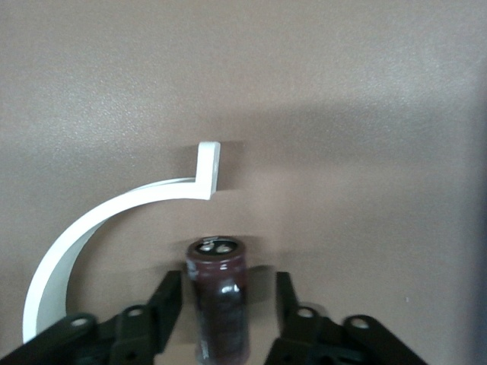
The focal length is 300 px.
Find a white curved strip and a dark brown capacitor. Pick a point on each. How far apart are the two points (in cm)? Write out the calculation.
White curved strip: pixel (114, 209), depth ≈ 13.1 cm
Dark brown capacitor: pixel (219, 296), depth ≈ 13.6 cm
Offset in the image plane ≈ 6.2 cm
Depth offset = 13.6 - 13.1 = 0.5 cm
Total distance = sqrt(offset in the image plane^2 + depth offset^2) = sqrt(6.2^2 + 0.5^2) = 6.2 cm
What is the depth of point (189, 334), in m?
0.171
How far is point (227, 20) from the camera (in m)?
0.139
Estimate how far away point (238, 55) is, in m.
0.142
